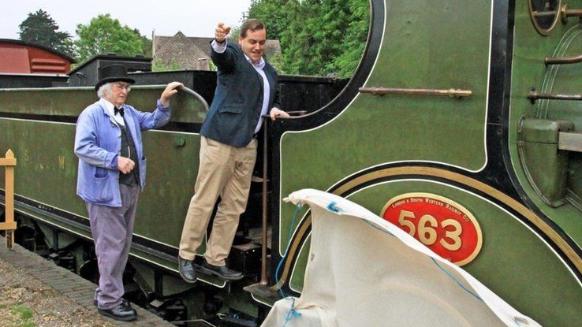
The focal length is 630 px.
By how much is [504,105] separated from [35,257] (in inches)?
194

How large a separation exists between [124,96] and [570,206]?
2.94 m

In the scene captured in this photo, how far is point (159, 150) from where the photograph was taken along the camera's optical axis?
4.87m

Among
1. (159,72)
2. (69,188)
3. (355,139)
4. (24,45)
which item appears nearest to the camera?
(355,139)

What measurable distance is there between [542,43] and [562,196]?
71 cm

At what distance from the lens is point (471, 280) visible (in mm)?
2670

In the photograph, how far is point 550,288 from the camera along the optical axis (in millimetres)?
2699

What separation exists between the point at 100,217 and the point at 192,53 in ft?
169

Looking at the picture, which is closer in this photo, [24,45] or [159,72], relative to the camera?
[159,72]

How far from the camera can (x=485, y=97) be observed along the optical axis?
2.82 meters

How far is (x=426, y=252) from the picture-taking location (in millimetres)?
2753

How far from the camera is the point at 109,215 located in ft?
14.1

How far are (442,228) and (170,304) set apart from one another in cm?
283

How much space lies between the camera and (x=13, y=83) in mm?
8463

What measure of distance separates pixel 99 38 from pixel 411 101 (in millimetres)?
64652

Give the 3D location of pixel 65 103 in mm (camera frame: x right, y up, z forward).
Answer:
(-2193, 583, 6032)

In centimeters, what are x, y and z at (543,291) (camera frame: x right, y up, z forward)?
(108, -54, 272)

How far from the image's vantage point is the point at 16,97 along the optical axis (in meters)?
6.91

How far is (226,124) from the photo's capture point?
156 inches

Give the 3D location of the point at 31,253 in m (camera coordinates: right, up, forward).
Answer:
(-2.62, -0.91, 6.29)

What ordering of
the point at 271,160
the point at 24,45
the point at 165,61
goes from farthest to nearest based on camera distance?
the point at 165,61 > the point at 24,45 > the point at 271,160

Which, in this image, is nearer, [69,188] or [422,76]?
[422,76]

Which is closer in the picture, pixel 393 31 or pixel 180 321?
pixel 393 31
